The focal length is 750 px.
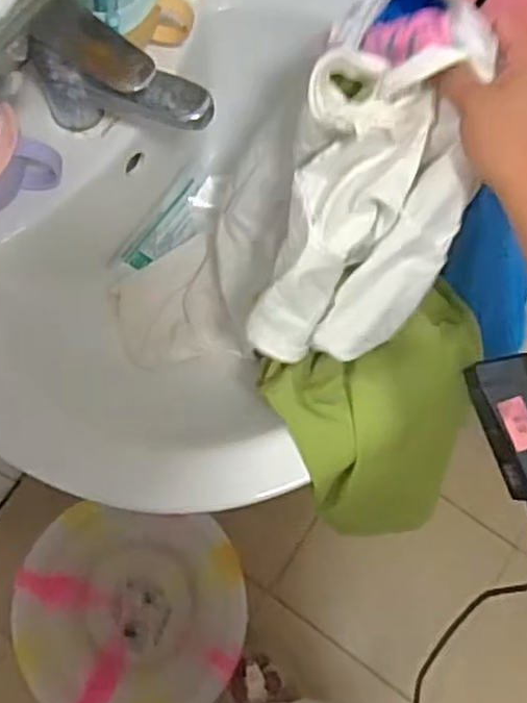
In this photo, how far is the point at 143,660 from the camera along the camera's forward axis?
117.1cm

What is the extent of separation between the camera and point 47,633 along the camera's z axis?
3.754 ft

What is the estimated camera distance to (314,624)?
4.038 feet

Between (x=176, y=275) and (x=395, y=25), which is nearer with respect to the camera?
(x=395, y=25)

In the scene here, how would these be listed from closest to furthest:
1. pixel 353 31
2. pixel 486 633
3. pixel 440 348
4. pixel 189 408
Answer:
pixel 353 31 → pixel 440 348 → pixel 189 408 → pixel 486 633

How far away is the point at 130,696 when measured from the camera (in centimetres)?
116.0

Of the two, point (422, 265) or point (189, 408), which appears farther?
point (189, 408)

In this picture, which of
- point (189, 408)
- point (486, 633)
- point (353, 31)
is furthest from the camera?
point (486, 633)

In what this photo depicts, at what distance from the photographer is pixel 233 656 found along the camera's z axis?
1126 mm

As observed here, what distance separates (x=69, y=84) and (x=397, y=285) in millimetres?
288

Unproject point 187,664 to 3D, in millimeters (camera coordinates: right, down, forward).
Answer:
(-114, 454, 1159)

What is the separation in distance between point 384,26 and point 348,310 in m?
0.18

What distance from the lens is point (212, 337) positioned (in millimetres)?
666

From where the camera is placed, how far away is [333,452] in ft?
1.79

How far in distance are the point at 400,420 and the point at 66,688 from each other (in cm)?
82.9

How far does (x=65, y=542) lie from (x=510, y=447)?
3.056 ft

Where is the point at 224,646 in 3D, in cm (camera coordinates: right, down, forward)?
(-5.9, 41.8, 113.6)

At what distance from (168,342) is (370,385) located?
21.8 centimetres

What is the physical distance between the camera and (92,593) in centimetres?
119.0

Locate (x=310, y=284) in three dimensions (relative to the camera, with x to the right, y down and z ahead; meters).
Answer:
(0.031, -0.045, 0.495)

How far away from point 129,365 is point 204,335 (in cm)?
7.2

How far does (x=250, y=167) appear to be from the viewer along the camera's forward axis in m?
0.59

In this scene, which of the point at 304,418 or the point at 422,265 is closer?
the point at 422,265
